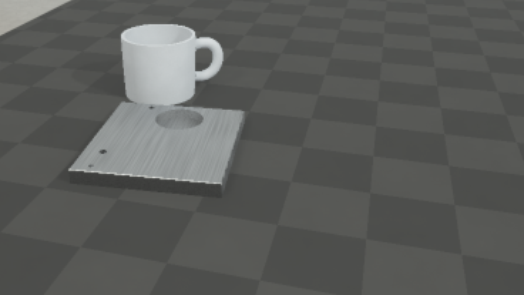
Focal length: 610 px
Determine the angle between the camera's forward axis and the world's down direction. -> 62°.
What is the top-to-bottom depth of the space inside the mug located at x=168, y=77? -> 2.2 inches.
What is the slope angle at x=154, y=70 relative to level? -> 89°.
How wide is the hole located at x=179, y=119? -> 1.6 inches.
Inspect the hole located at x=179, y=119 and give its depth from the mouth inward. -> 0.3 inches.
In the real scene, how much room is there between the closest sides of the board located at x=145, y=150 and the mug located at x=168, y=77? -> 0.9 inches.
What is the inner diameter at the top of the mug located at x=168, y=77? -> 2.6 inches.
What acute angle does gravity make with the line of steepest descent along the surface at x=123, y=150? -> 90°.
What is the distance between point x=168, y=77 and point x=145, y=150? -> 4.5 inches.
